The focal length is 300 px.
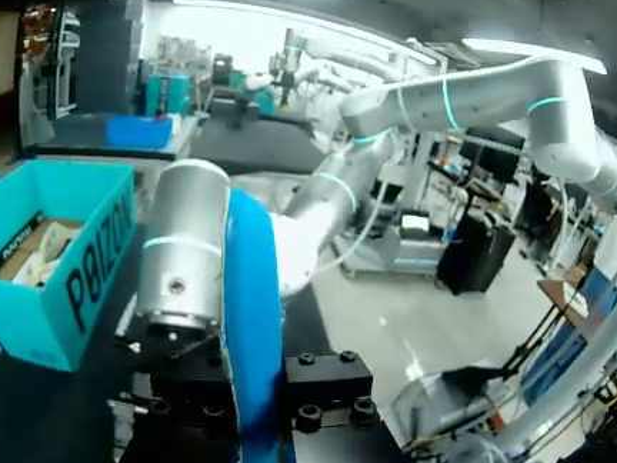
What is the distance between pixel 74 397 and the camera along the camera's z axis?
256 mm

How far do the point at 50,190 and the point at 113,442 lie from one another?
0.575 metres

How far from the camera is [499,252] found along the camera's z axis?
6.502 ft

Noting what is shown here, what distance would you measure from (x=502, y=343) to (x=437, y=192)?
2.869m

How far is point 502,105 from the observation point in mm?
391

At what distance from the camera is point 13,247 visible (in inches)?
15.54

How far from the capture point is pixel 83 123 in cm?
110.9

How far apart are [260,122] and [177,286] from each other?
2.157 metres

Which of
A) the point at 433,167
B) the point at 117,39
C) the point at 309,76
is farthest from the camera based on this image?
the point at 433,167

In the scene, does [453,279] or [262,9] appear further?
[262,9]

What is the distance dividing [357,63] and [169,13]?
18.858ft

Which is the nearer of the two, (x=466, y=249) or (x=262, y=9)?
(x=466, y=249)

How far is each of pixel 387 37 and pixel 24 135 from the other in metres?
6.519

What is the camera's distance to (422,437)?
83.2cm

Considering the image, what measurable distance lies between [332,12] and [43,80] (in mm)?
5090

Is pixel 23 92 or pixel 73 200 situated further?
pixel 23 92

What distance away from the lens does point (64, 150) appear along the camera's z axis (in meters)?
1.046

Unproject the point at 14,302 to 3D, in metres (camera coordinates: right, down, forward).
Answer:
(-0.322, 0.085, 0.209)

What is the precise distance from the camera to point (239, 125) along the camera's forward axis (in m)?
1.918

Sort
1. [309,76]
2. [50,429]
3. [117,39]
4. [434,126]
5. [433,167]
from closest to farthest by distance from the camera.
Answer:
[50,429] < [434,126] < [117,39] < [309,76] < [433,167]

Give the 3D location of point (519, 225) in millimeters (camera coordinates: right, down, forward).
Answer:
(3427, -72, 4006)

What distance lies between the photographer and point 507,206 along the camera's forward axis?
13.181 ft

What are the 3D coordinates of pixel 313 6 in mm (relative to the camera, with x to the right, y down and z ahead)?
(264, -4292, 4629)
